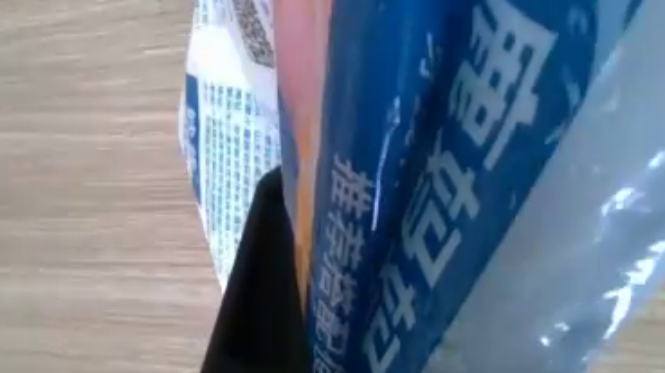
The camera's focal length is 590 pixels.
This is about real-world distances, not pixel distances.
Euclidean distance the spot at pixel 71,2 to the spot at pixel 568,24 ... 29 centimetres
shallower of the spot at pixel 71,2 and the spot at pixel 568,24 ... the spot at pixel 568,24
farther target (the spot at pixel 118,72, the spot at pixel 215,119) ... the spot at pixel 118,72
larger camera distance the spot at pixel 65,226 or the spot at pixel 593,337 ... the spot at pixel 65,226
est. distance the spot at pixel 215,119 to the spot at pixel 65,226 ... 18 centimetres
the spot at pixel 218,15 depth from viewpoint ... 13 centimetres
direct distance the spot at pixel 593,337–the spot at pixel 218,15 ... 11 centimetres
